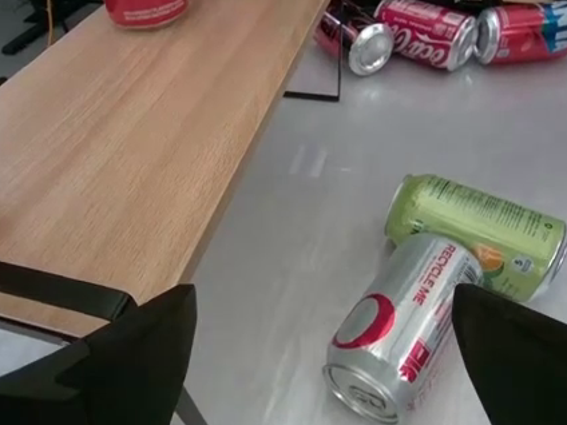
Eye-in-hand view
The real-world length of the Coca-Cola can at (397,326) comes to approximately 0.127m.
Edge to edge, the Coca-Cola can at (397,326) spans 0.053m.
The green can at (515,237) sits 0.294m from the camera.
